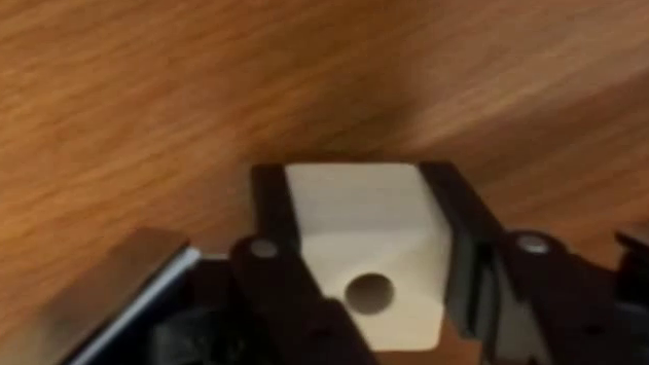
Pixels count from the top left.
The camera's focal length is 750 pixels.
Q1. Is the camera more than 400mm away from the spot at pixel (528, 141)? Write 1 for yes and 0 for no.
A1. 0

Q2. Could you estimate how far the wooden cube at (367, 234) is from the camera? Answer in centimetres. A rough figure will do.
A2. 14cm

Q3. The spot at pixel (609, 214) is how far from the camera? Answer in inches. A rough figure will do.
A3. 8in

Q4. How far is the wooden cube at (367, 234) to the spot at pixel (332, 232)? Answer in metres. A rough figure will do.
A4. 0.01m

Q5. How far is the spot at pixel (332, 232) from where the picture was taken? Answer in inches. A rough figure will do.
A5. 5in

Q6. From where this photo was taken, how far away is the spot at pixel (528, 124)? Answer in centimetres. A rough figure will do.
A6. 19cm

